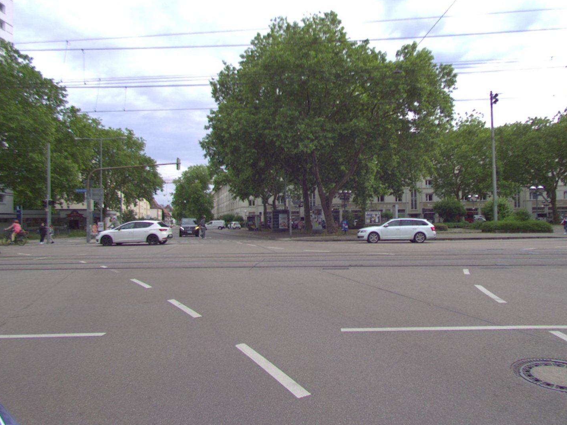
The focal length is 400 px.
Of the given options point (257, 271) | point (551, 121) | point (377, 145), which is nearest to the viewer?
point (257, 271)

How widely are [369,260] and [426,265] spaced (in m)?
2.03

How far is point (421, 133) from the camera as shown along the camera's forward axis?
2977 centimetres

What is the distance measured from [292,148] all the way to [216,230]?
4962 cm

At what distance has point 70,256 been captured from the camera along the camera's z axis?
17.8 meters

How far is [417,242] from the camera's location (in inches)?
892

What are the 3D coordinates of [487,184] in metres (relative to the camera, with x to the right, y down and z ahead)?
(28.87, -3.88, 54.38)

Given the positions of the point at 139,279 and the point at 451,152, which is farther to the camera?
the point at 451,152

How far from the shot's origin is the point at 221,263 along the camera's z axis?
1291 cm

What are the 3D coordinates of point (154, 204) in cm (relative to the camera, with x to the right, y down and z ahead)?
(-2158, -126, 6830)

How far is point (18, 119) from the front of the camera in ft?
130

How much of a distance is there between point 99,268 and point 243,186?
56.5 m

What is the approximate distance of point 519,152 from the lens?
57.3m

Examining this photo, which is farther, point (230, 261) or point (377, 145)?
point (377, 145)

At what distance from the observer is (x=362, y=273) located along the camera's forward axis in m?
9.38

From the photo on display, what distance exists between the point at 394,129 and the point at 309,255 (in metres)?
17.7

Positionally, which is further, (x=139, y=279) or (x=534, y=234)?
(x=534, y=234)

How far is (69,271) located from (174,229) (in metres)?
11.5

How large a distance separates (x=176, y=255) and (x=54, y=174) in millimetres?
33361

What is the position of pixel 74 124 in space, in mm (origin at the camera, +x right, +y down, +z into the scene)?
(-24163, -9914, 47806)

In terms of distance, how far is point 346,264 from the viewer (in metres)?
11.4

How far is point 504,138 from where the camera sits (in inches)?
2383

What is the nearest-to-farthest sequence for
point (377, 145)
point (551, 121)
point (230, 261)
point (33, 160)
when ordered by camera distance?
point (230, 261) → point (377, 145) → point (33, 160) → point (551, 121)
